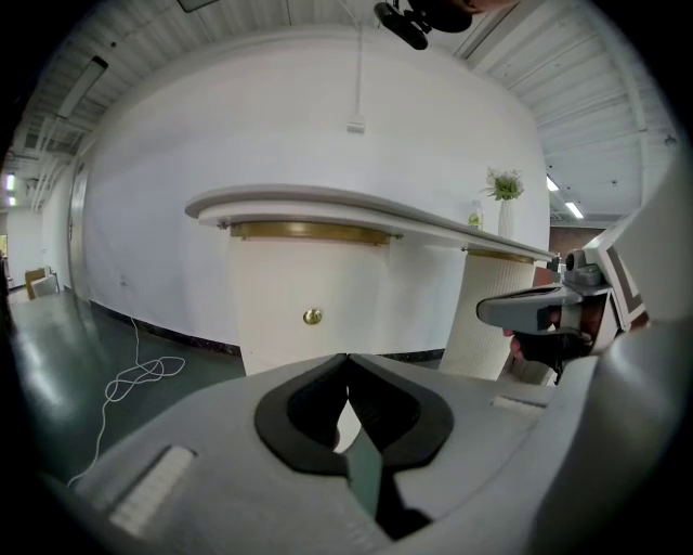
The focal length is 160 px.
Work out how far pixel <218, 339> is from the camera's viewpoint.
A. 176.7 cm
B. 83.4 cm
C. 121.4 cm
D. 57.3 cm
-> B. 83.4 cm
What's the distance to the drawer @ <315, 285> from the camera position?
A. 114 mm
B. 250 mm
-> B. 250 mm
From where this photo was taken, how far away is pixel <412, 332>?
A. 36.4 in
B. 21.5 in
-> A. 36.4 in
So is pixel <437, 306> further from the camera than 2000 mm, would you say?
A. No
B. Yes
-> A. No
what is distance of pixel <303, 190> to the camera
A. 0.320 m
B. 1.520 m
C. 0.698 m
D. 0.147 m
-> D. 0.147 m
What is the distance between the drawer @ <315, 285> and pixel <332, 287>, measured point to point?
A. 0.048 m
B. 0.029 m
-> B. 0.029 m
